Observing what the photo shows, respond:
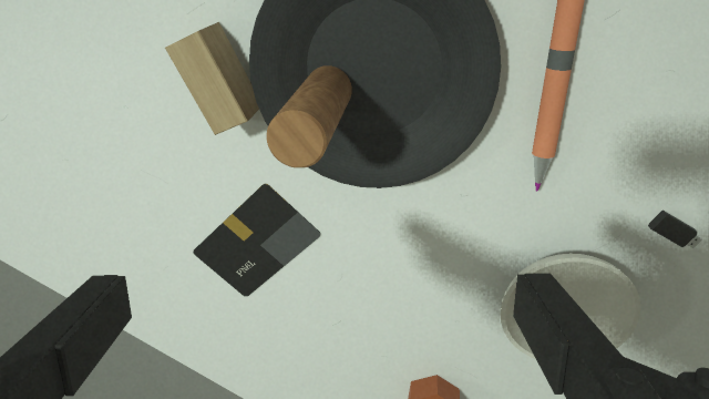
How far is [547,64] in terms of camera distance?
0.969 ft

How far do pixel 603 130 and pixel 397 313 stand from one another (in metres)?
0.189

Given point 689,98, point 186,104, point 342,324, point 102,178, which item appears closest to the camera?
point 689,98

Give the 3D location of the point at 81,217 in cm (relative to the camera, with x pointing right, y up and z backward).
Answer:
(-20.2, -1.4, -39.3)

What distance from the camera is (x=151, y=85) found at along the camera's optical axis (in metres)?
0.340

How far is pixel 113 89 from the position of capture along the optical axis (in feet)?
1.128

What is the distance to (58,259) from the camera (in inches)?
16.32

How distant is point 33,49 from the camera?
338mm

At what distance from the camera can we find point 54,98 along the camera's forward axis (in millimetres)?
352

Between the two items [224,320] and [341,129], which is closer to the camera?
[341,129]

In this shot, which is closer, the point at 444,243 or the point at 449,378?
the point at 444,243

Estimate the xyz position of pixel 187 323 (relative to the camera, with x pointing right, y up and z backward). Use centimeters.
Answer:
(-13.4, -9.9, -42.7)

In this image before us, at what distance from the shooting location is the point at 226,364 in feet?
1.450

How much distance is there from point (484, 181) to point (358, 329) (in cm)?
15.3

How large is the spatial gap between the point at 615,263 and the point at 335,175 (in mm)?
195

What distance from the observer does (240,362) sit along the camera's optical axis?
43.9 centimetres

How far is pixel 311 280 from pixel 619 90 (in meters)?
0.237
